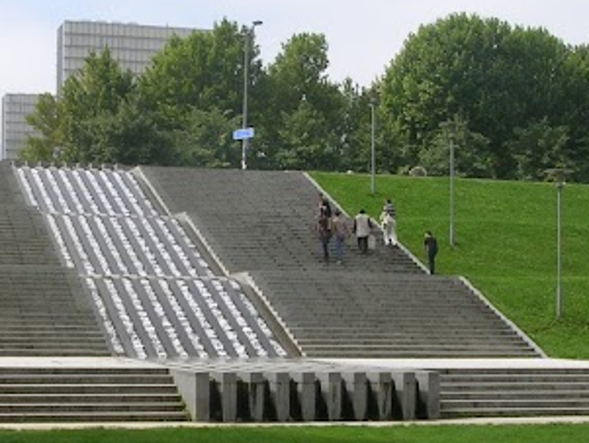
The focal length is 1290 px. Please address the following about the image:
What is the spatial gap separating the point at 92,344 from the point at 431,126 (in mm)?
52722

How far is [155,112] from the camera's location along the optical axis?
79.6 metres

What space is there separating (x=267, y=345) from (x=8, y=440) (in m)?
13.3

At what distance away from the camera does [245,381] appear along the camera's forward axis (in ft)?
79.5

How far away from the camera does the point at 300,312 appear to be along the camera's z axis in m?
34.1

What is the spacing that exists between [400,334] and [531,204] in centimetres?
2052

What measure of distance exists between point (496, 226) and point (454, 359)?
1636cm

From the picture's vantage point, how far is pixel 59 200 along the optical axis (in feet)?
149

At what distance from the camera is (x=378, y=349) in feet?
107

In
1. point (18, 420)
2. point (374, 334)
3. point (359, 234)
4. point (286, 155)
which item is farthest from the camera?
point (286, 155)

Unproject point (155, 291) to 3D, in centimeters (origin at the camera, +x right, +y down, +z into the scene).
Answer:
(-380, 190, 3512)

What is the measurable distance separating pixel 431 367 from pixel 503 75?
54089 millimetres

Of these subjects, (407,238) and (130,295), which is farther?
(407,238)

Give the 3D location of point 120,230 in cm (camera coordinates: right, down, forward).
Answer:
(-572, 28, 4210)

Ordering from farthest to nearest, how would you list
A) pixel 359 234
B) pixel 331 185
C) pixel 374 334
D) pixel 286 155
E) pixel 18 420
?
pixel 286 155 > pixel 331 185 > pixel 359 234 > pixel 374 334 > pixel 18 420

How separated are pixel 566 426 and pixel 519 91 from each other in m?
60.3

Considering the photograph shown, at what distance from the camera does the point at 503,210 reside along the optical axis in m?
51.4

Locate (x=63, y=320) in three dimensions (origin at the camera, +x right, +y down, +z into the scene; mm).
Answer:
(-5665, 2421, 31264)

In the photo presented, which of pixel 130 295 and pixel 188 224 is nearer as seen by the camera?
pixel 130 295

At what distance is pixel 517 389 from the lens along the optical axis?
2792 centimetres

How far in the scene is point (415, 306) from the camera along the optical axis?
36.2 m

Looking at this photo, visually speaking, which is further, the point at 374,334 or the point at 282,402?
the point at 374,334

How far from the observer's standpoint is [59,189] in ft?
156
